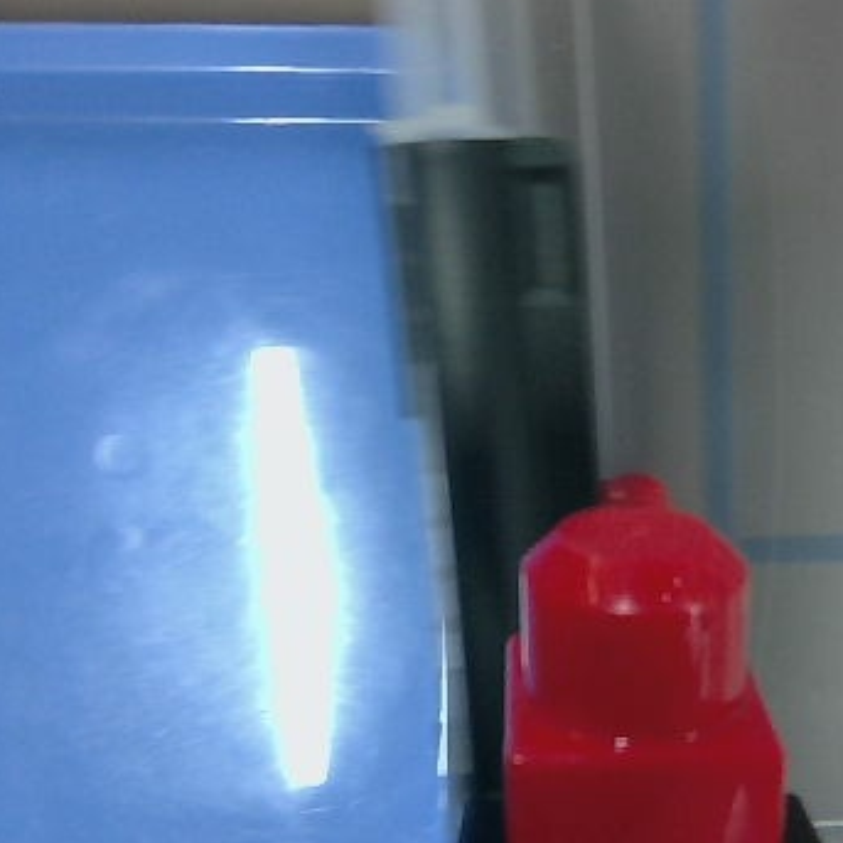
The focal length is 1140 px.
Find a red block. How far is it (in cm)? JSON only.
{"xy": [642, 775], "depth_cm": 12.7}
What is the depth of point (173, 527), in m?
0.394
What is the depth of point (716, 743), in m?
0.129
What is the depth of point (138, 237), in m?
0.374
